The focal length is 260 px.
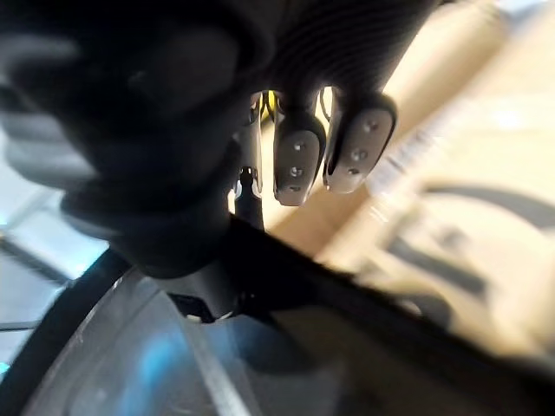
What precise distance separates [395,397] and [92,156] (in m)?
0.117

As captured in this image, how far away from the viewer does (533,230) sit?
12.6cm

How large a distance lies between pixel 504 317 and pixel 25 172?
0.210 meters

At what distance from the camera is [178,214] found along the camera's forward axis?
0.211ft

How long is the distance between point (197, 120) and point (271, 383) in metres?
0.107

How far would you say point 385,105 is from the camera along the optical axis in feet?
0.296

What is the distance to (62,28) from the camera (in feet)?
0.143

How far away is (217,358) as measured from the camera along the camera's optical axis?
0.102 metres

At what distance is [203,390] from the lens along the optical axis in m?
0.121

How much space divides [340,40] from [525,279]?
0.133m

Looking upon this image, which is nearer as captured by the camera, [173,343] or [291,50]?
[291,50]

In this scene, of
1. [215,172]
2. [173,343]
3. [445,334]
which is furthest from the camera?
[173,343]

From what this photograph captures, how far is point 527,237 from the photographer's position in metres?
0.127

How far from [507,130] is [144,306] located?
291 mm

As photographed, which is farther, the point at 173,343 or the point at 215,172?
the point at 173,343

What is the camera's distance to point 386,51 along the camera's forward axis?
7.9 centimetres

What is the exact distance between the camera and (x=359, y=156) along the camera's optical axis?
0.344 ft

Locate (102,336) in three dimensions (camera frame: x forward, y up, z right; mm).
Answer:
(243, -110, -157)

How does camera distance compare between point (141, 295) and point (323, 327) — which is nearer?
point (323, 327)

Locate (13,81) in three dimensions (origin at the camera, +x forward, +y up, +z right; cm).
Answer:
(4.9, 2.6, -4.9)

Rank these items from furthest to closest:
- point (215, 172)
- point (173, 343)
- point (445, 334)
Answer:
point (173, 343) → point (445, 334) → point (215, 172)

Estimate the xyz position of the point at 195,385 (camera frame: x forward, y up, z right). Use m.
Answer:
(0.129, -0.082, -0.037)

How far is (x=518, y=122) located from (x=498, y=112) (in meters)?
0.018
